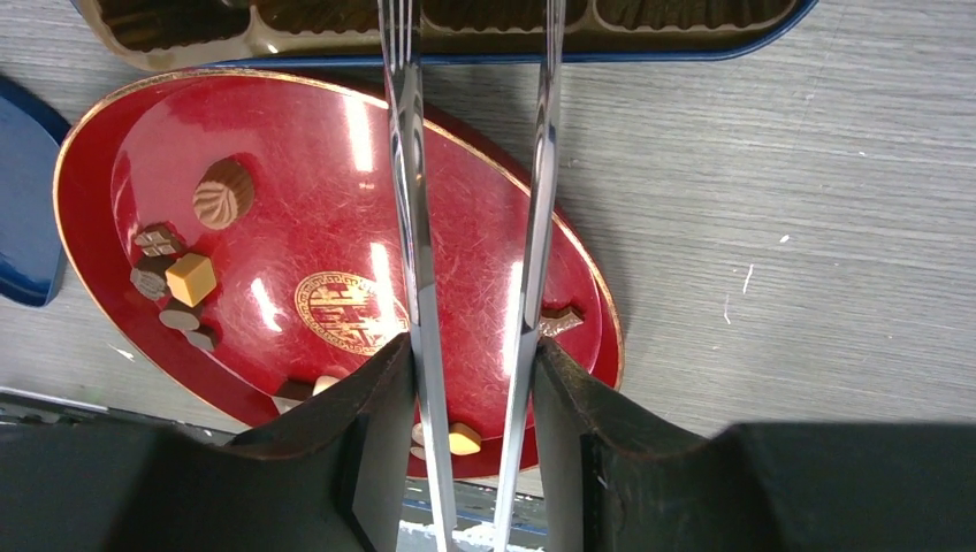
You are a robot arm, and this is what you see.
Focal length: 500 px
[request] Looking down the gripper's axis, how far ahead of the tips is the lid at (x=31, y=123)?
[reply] 12.9 centimeters
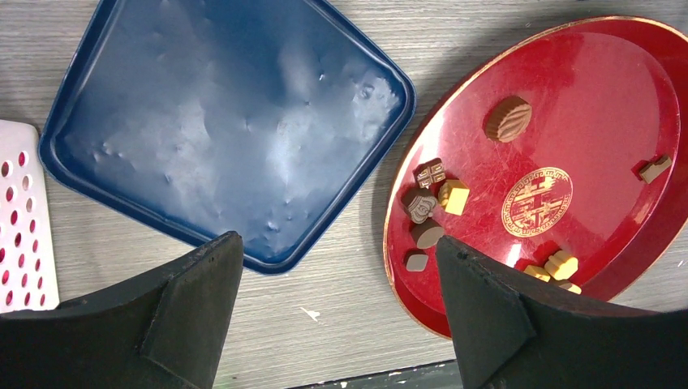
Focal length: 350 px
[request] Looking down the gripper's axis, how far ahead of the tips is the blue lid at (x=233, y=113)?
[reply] 11.0 centimeters
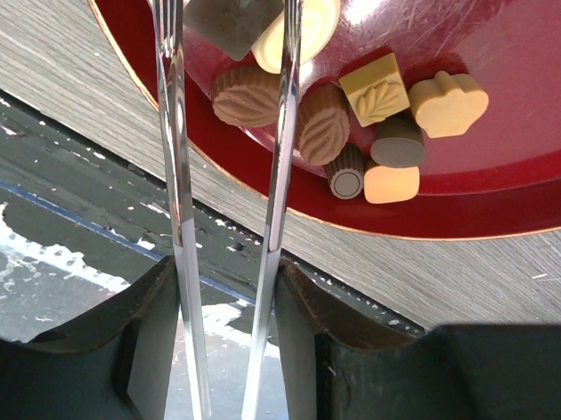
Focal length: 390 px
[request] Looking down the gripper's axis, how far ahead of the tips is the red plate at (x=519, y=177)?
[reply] 6.2 centimeters
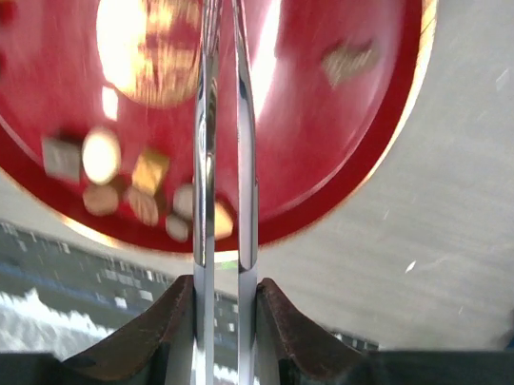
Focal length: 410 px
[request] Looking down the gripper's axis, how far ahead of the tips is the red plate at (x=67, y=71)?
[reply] 17.3 centimeters
